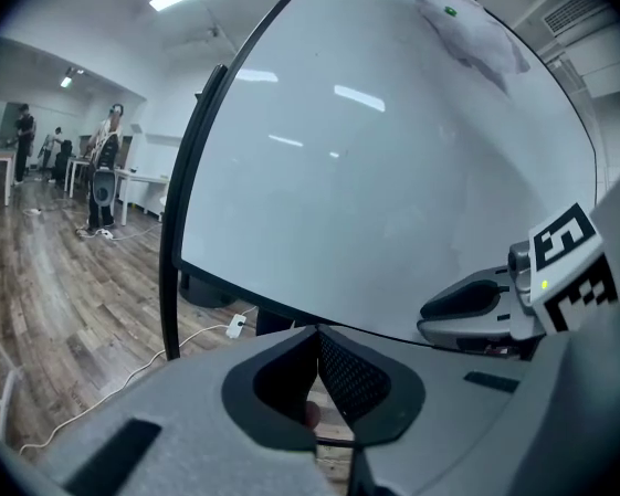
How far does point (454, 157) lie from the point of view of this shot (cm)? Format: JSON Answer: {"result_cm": 16.7}
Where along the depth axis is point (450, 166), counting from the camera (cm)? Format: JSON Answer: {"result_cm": 17.1}
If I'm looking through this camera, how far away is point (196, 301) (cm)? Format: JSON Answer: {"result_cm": 116.7}
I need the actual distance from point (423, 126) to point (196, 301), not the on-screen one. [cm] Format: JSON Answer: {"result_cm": 157.5}
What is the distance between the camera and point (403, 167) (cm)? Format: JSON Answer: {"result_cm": 17.9}
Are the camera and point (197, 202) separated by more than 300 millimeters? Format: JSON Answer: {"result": false}
